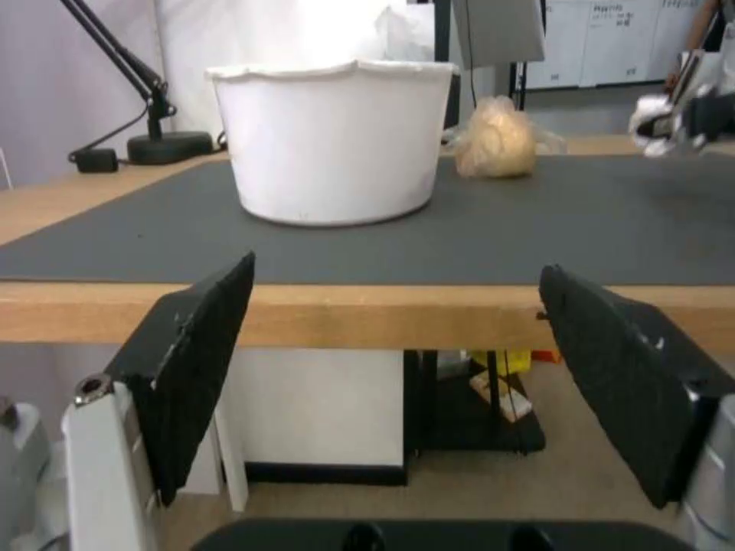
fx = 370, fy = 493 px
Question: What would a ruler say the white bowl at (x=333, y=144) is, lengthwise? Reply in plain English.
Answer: Looks like 18.4 centimeters.

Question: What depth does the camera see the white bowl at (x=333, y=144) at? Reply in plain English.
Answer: It's 27.9 centimeters away.

